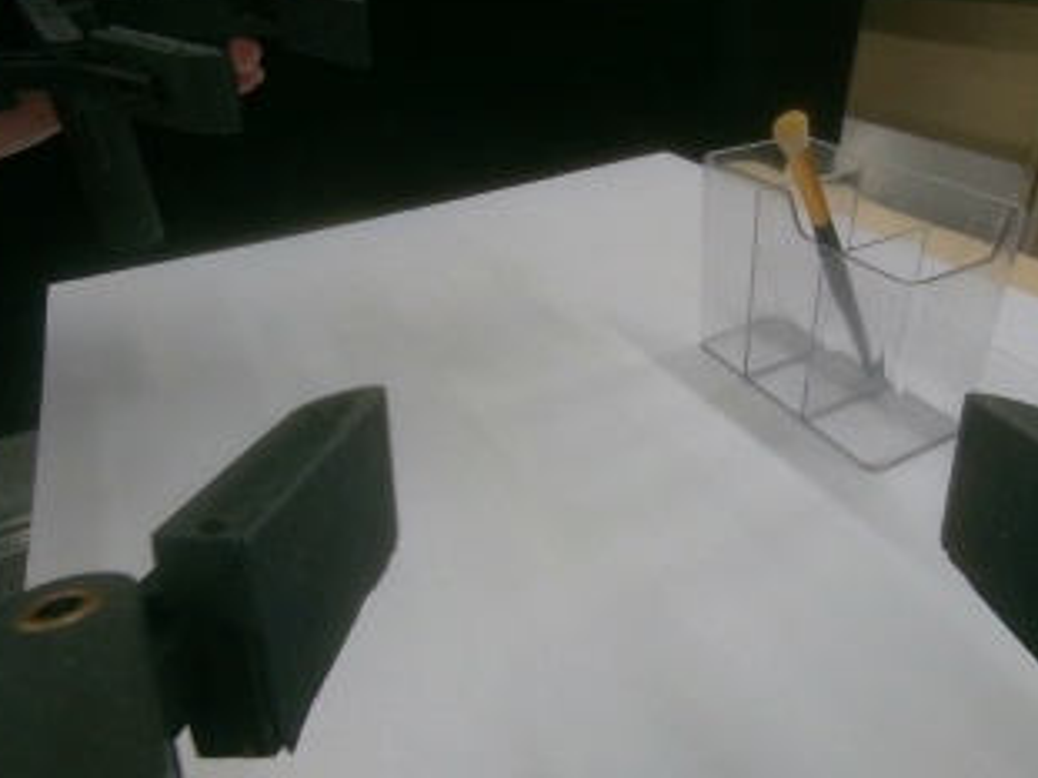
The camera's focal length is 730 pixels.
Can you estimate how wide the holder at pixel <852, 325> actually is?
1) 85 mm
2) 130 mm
2
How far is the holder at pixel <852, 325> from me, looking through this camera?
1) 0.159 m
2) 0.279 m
2
